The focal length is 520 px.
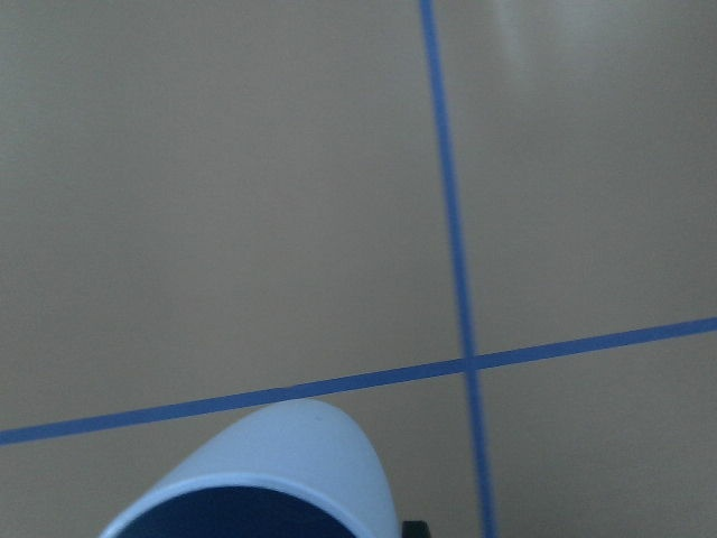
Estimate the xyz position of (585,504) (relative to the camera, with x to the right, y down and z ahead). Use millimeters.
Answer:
(159, 164, 366)

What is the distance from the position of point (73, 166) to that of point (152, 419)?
0.599 feet

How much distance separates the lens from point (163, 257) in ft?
1.183

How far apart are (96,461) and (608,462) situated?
35.4 centimetres

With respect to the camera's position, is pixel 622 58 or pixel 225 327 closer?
pixel 225 327

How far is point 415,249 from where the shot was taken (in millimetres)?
371

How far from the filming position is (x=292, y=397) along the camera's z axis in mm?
359

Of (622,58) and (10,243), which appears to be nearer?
(10,243)

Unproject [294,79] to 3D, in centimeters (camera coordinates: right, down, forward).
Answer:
(-4.6, -13.8, 37.3)

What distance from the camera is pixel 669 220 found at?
1.256 feet

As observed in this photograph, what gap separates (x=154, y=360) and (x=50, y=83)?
206 mm

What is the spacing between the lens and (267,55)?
373mm

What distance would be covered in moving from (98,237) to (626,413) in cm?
39.1

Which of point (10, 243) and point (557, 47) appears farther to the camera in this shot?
point (557, 47)

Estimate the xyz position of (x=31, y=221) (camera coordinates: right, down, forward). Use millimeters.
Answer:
(-224, -35, 356)

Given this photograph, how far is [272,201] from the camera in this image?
0.367m

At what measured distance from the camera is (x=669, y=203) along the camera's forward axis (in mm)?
383

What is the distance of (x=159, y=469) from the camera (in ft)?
1.158

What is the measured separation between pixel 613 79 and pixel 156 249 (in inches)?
13.92

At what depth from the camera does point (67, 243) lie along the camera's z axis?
35.7 centimetres

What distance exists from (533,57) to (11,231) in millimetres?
390
